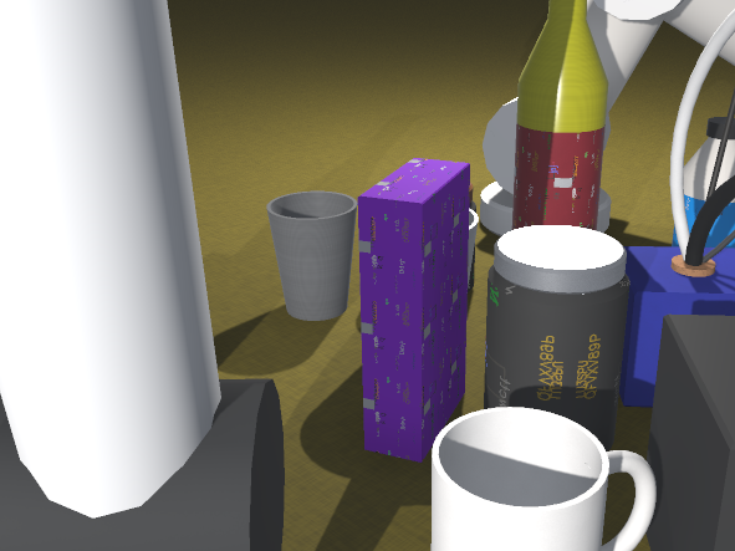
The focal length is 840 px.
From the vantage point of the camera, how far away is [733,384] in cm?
35.8

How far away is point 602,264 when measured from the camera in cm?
47.0

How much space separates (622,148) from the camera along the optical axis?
3.981 feet

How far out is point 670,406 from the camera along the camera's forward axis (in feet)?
1.34

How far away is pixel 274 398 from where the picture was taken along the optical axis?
0.33 meters

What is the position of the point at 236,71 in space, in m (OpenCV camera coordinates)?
(-0.291, -0.456, 1.882)

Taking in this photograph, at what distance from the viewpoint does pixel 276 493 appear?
1.085 ft

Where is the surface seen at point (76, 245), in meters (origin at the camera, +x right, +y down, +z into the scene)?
(-0.076, -0.008, 0.223)

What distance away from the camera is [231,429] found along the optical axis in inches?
11.10

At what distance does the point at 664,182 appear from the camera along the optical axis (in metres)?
1.06

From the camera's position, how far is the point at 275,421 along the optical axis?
329 millimetres

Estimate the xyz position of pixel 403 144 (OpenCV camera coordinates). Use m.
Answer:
(0.054, -0.196, 1.255)
